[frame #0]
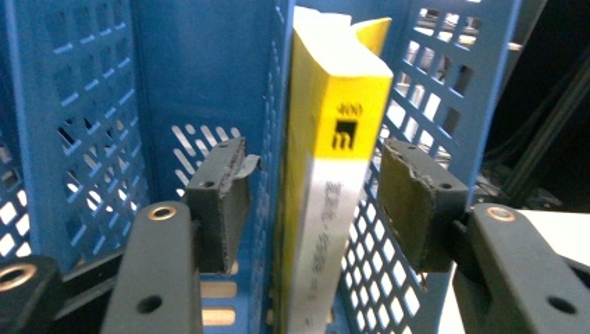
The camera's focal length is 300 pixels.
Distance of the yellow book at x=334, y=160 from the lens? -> 6.6 centimeters
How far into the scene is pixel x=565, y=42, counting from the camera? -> 118.9 centimeters
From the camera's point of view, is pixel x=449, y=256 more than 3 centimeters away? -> Yes
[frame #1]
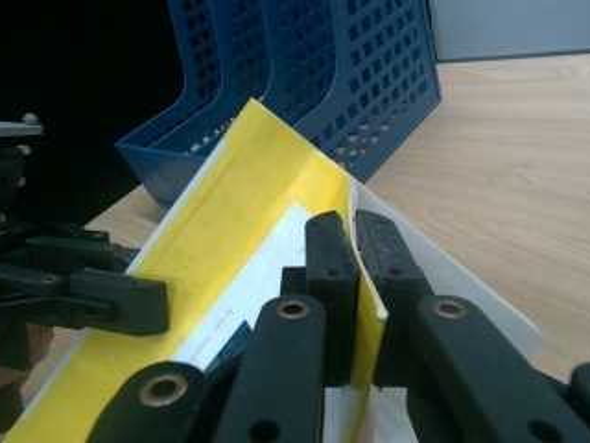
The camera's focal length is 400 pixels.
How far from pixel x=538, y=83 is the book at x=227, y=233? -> 37.5 centimeters
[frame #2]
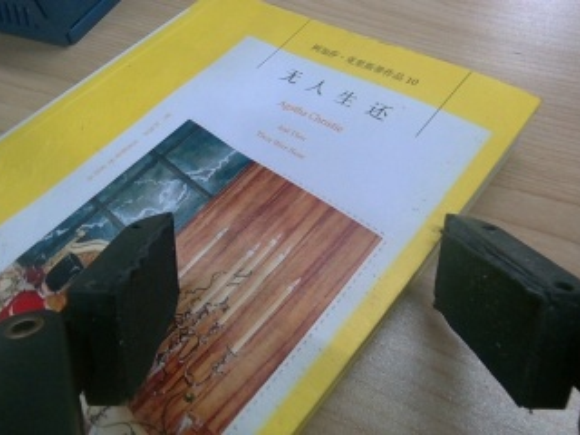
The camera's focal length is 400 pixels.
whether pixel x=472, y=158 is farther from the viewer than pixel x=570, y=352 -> Yes
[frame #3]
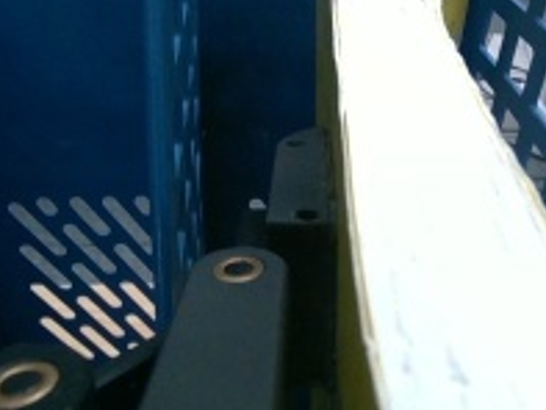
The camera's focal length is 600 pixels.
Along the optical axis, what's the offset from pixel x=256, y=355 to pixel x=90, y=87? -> 12.0 centimeters
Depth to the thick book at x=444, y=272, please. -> 6.6 centimeters
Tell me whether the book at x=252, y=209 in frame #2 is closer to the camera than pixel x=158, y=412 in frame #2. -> No
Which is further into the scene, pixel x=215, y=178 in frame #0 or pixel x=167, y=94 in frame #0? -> Pixel x=167, y=94 in frame #0
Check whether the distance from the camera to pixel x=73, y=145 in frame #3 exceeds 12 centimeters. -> Yes
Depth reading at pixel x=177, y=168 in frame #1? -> 36.7 centimeters
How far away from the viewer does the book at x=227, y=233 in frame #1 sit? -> 16.9 centimeters
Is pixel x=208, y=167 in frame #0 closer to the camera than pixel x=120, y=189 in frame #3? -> Yes
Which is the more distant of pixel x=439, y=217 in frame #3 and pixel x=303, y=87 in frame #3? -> Pixel x=303, y=87 in frame #3
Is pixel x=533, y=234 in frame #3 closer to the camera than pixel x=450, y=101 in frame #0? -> Yes
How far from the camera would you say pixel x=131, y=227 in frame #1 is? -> 48.4 centimeters
